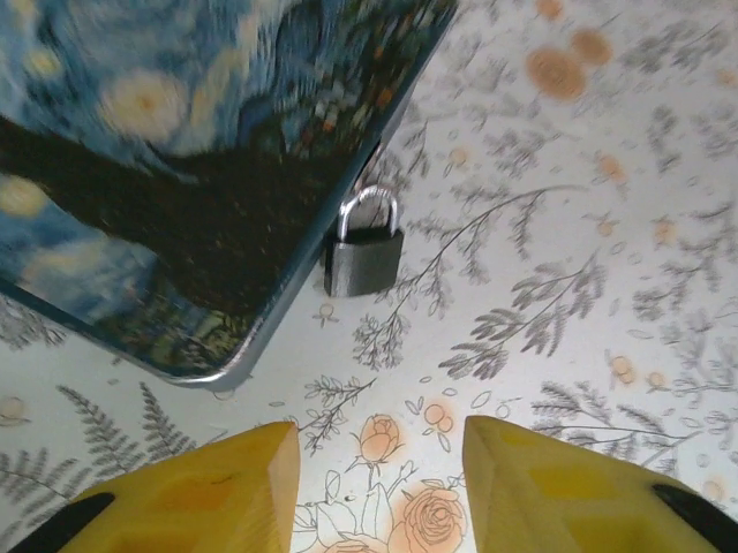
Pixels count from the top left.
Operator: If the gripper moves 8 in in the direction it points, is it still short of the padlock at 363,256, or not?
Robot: no
